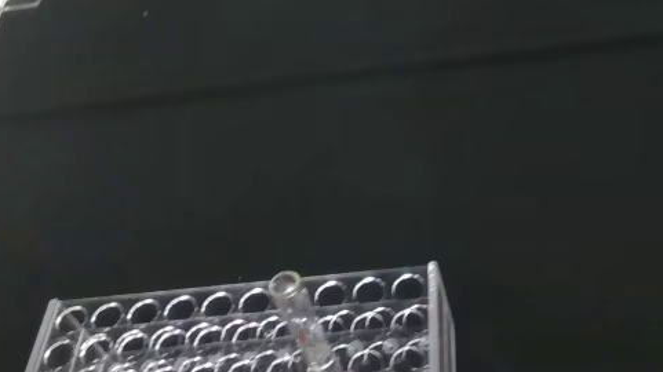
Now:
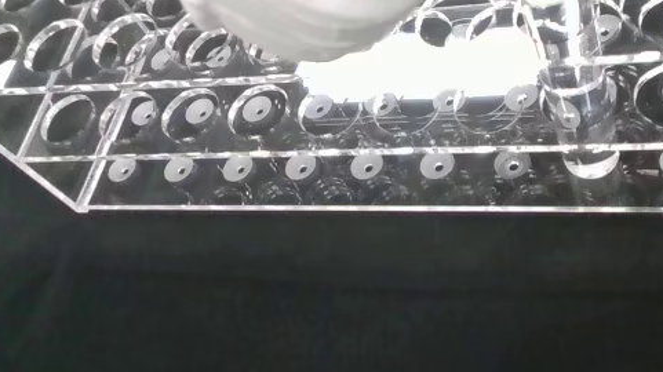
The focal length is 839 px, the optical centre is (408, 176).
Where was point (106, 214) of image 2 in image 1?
out of view
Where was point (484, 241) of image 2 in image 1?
out of view
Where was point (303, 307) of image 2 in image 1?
out of view
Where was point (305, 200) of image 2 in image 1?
out of view
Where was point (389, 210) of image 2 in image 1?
out of view
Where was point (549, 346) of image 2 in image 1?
out of view
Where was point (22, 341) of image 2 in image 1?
out of view
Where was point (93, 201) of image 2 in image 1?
out of view
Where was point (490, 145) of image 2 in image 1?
out of view
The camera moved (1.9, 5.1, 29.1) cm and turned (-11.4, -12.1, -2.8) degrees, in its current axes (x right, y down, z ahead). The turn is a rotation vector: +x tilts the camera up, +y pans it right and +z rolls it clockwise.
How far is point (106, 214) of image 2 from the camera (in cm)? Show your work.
Match in image 1: out of view, so can't triangulate
Depth by eye ≈ 29.6 cm
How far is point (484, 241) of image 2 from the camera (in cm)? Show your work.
Match in image 1: out of view, so can't triangulate
Depth by eye ≈ 24.6 cm
